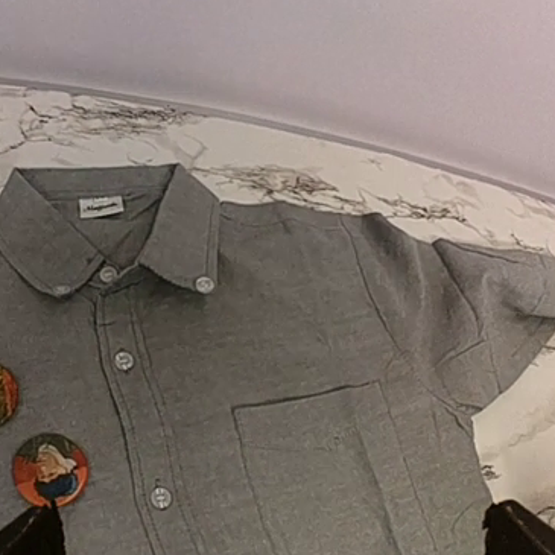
If a vertical line through the gripper splits the frame and I delete the piece holding the white label @ (91, 206), is it the right or left piece that gets deleted? -> left
When laying out callouts, which side of the white label @ (91, 206), left or right, is nearer the gripper? -> right
